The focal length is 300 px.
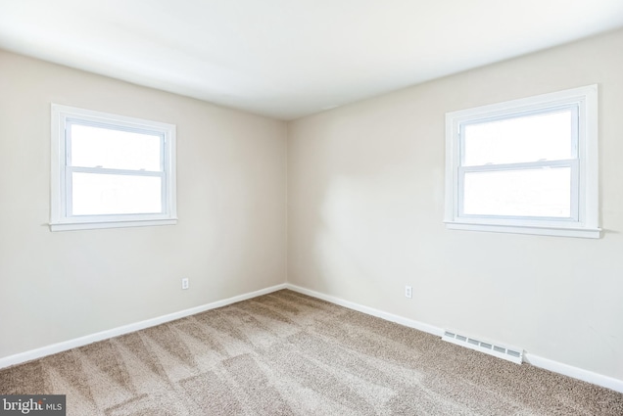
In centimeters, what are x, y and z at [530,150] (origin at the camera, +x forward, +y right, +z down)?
(245, 176, -47)

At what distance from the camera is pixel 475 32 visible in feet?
6.80

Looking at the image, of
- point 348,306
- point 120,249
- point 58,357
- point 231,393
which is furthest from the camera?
point 348,306

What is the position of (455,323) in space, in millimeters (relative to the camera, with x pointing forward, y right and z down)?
(2837, 1337, 1076)

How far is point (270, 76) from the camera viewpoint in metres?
2.81

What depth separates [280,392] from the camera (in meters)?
2.08

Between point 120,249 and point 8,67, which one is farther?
point 120,249

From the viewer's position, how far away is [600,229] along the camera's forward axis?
211 centimetres

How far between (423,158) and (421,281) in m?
1.23

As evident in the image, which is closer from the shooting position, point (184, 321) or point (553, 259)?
point (553, 259)

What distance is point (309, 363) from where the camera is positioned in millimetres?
2442

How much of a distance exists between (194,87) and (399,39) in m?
2.02

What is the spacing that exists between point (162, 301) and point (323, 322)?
173 cm

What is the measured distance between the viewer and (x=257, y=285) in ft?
13.5

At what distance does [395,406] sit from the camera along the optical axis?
1.94m

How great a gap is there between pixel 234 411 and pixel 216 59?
2.54 meters

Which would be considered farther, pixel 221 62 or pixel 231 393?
pixel 221 62

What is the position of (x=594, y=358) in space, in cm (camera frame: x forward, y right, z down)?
(216, 201, 107)

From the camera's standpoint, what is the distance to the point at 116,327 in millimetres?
2904

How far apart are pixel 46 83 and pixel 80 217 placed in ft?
3.74

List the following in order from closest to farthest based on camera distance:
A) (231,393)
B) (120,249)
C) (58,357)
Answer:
(231,393)
(58,357)
(120,249)

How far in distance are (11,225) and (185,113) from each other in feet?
5.96

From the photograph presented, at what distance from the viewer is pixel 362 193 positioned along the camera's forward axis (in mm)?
3520
